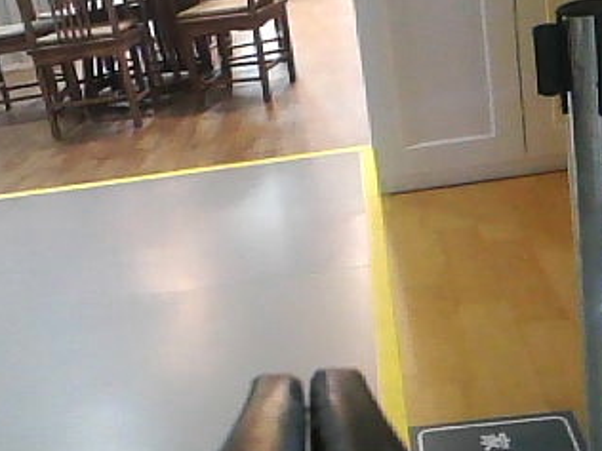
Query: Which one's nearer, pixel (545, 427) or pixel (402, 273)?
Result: Pixel (545, 427)
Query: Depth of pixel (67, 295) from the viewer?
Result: About 8.3 feet
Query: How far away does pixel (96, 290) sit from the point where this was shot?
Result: About 8.4 feet
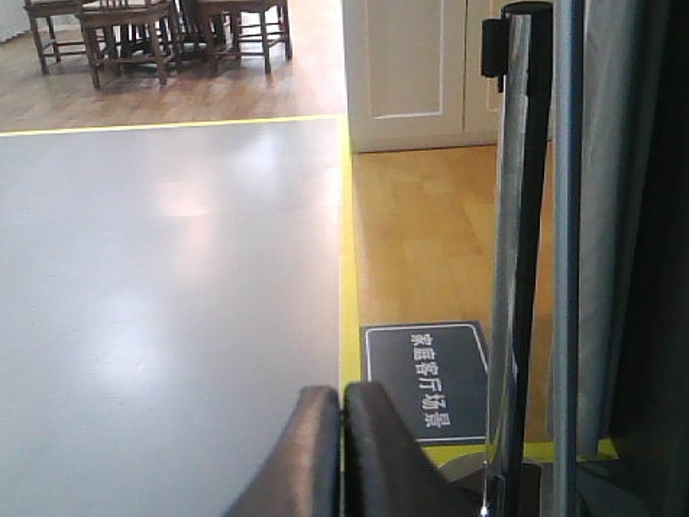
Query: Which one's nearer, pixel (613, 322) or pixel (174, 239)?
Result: Pixel (613, 322)
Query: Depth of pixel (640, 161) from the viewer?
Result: About 3.5 feet
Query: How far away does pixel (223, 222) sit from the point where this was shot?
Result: About 8.0 feet
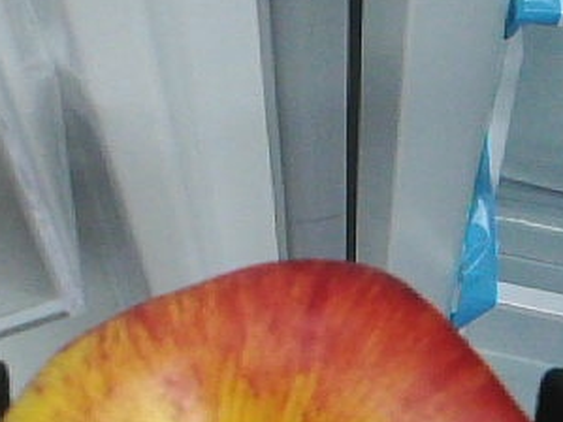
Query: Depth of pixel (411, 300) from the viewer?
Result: About 0.3 feet
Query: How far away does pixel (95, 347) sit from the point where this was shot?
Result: About 0.3 feet
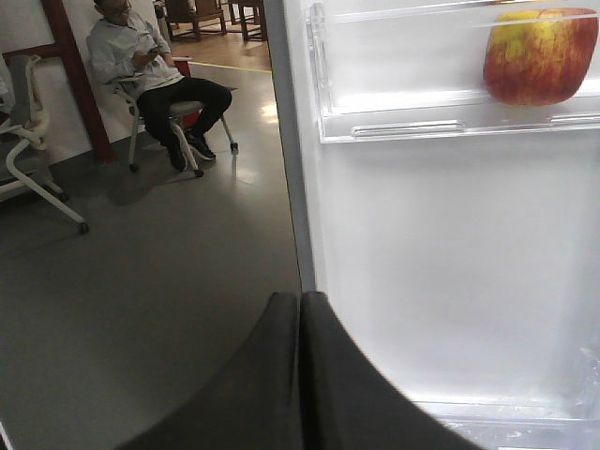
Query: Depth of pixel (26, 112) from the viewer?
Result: About 7.7 feet
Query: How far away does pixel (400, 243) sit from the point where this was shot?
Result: About 1.5 feet
